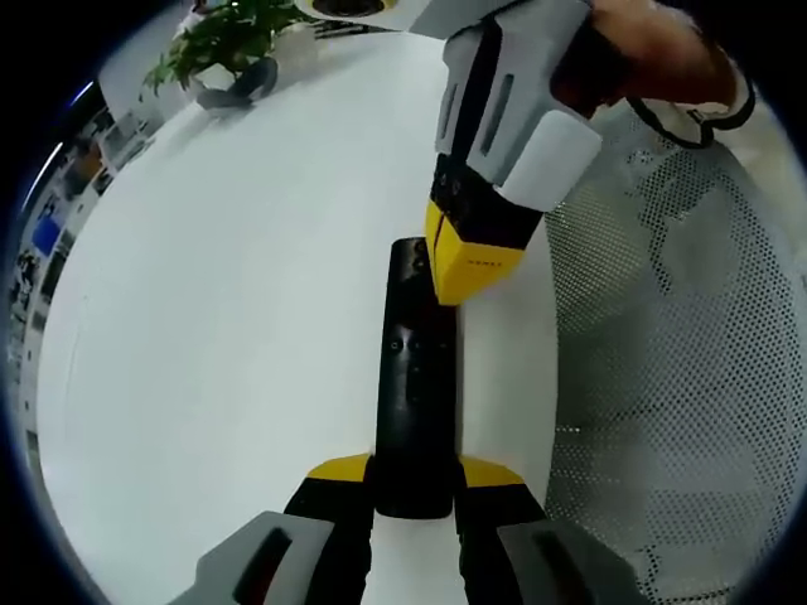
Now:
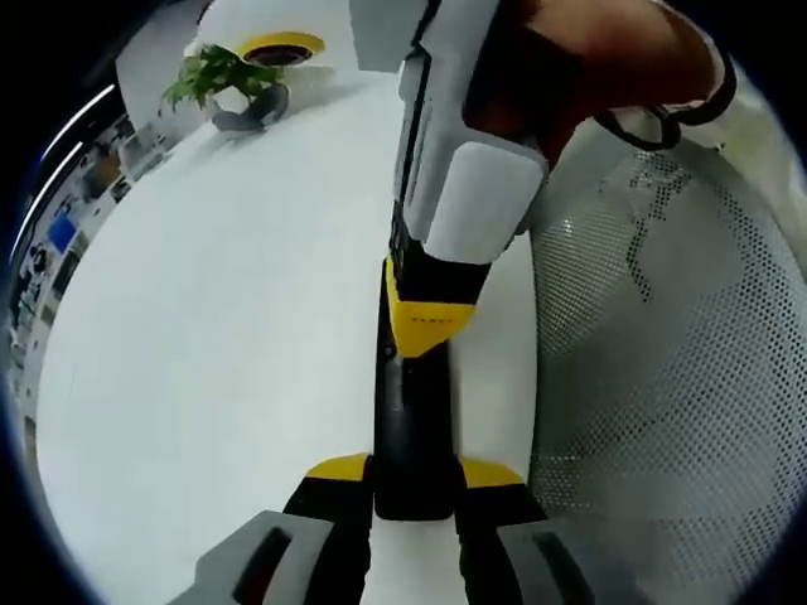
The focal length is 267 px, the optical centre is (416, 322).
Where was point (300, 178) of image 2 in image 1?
[296, 153]
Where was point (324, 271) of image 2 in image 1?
[332, 251]
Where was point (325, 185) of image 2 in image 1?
[325, 160]
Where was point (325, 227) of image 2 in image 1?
[329, 204]
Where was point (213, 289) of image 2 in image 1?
[211, 277]
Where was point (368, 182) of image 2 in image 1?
[371, 155]
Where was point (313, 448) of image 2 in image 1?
[337, 440]
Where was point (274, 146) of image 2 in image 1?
[263, 123]
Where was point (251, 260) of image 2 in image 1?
[250, 242]
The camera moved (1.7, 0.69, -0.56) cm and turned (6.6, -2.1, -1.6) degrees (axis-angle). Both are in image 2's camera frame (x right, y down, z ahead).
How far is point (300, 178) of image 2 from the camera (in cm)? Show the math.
In image 1: (296, 153)
Lens distortion: too large to triangulate
Estimated depth ≈ 24.3 cm
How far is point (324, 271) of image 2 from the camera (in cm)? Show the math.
In image 1: (332, 251)
Lens distortion: small
With the camera's turn undone = (332, 251) rotated by (-6.6, 2.1, 1.6) degrees = (346, 282)
Shift in x = 346 - 324 = 22 px
Pixels from centre = 346 - 416 = -70 px
Depth = (focal length · move right - pixels from centre · move ahead) / shift = (267 · 1.7 - (-70) · (-0.56)) / 22 = (453.9 - 39.2) / 22 = 414.7 / 22 = 18.8 cm
